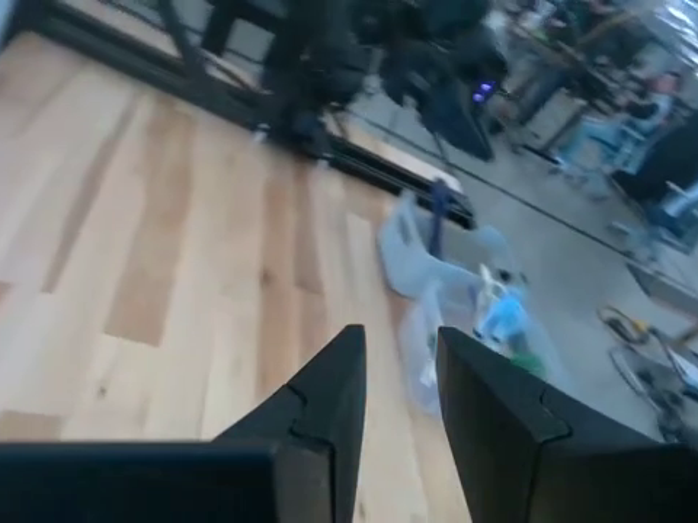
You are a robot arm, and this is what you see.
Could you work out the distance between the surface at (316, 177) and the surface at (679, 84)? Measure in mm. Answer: Best guess: 4354 mm.
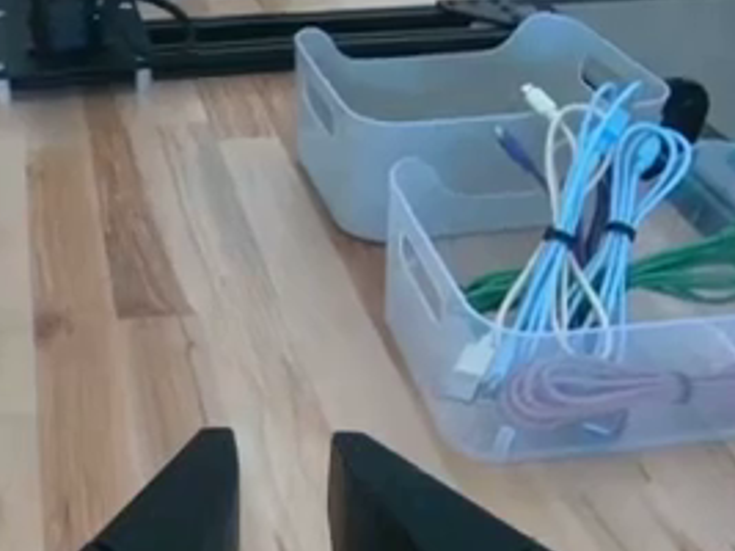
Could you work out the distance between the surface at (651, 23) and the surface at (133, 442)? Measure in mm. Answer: Best guess: 3326 mm.
